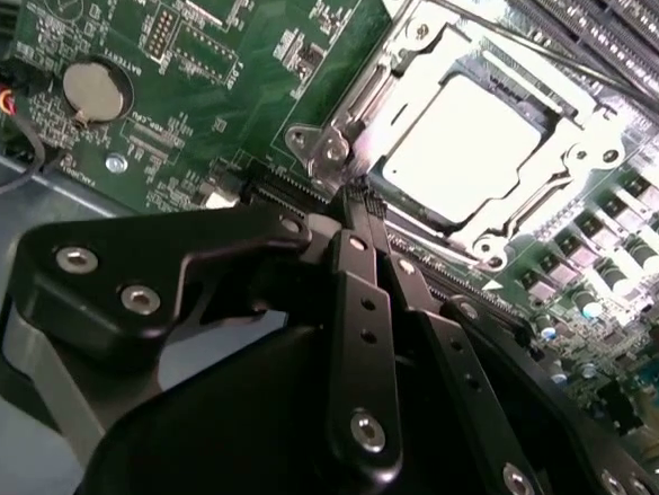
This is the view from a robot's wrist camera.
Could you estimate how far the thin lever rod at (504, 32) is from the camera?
5.3 inches.
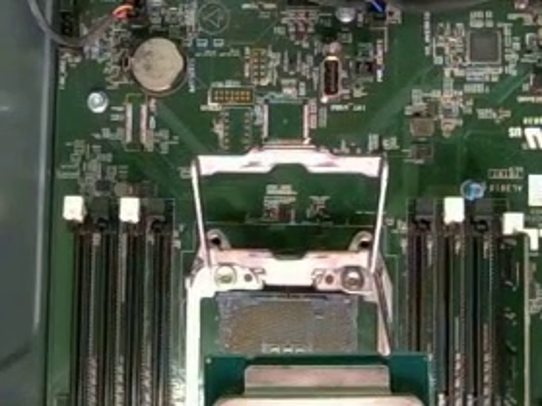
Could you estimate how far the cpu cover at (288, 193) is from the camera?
11.4 inches.
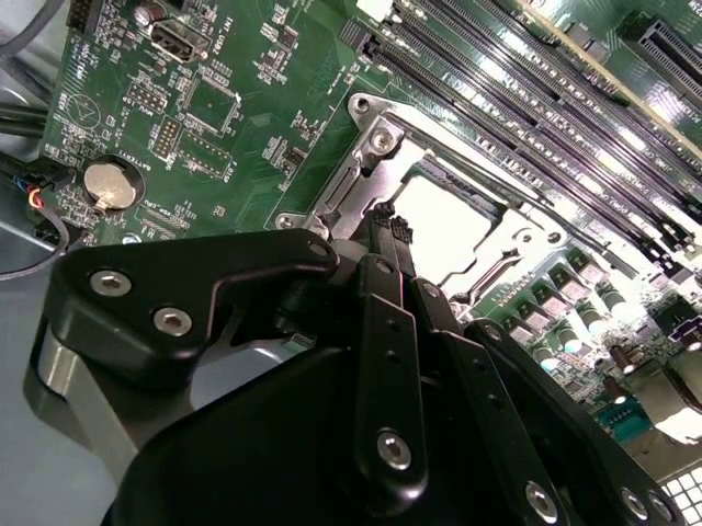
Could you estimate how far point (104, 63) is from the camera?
5.9 inches.
